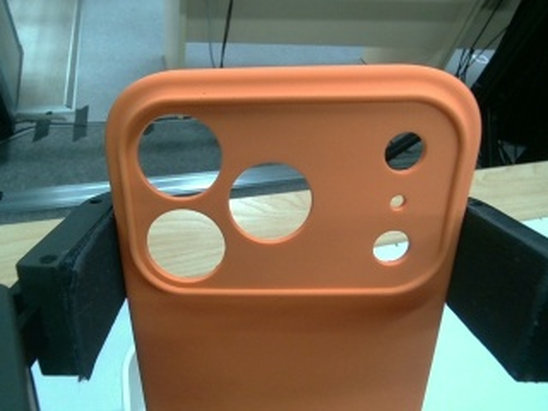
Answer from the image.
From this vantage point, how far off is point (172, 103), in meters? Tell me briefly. Looks like 0.06 metres.
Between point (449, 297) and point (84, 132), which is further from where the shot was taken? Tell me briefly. Farther: point (84, 132)
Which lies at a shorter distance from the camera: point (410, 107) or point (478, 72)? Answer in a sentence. Point (410, 107) is closer.
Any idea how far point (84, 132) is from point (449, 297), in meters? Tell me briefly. approx 1.57 metres
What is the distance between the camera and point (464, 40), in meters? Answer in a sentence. It's 1.66 metres away.
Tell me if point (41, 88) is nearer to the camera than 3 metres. Yes.
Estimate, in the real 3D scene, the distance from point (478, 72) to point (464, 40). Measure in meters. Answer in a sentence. The distance is about 0.49 metres.
